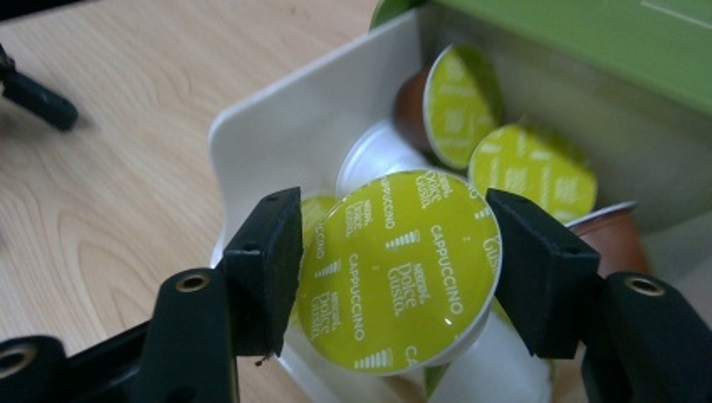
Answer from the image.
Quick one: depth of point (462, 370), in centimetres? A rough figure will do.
About 12 cm.
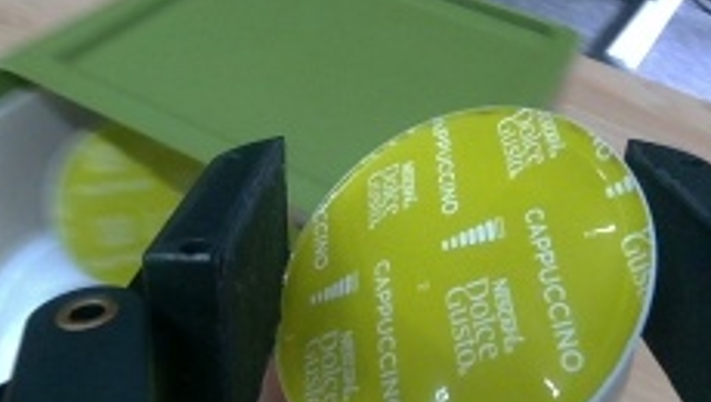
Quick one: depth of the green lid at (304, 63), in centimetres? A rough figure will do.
About 21 cm.
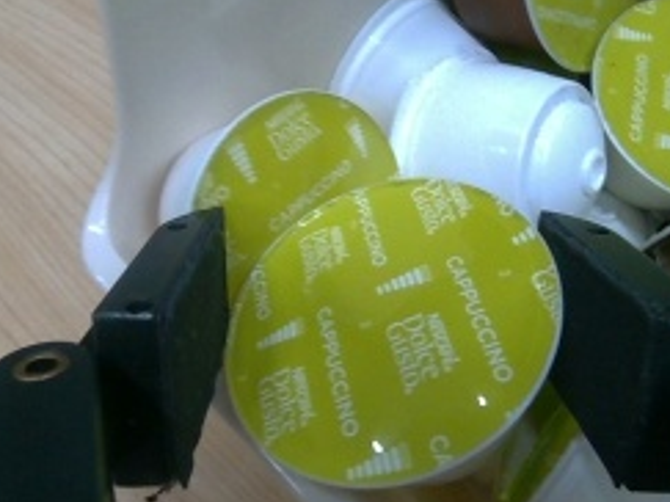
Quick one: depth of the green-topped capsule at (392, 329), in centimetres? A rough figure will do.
About 8 cm.
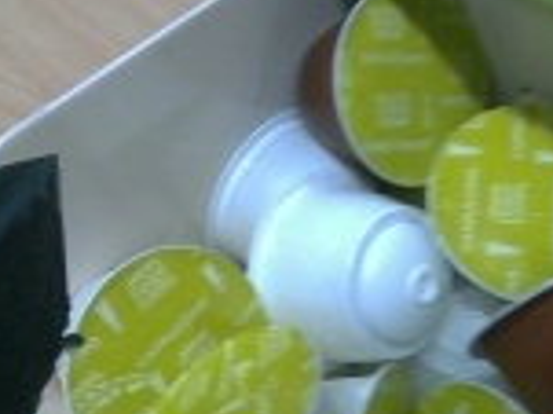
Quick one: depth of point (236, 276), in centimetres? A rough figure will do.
About 19 cm.
